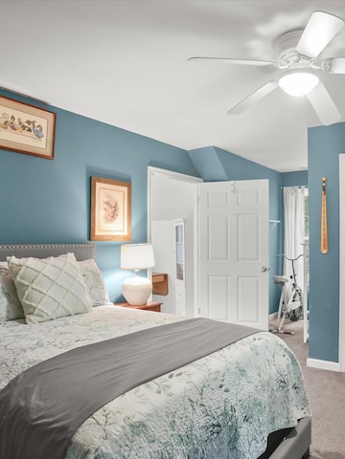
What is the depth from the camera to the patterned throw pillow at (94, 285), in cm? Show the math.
Edge pixels: (87, 259), (101, 305)
True size across the line of sight ≈ 39.1 cm
Size in pixels = √((101 − 87)² + (305 − 259)²) = 48 px
Focal length ≈ 350 px
Depth = focal length × true size ÷ size in pixels = 350 × 39.1 ÷ 48 = 285.1 cm
